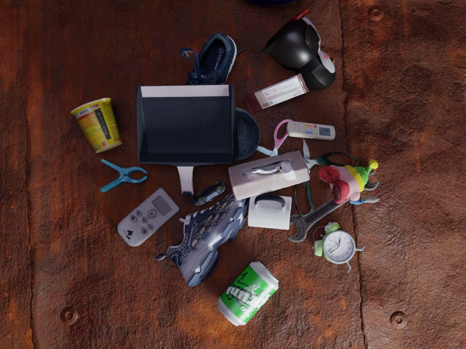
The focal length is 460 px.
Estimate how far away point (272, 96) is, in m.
1.129
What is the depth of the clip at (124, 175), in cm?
113.6
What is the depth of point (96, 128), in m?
1.067
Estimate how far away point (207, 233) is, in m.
1.046
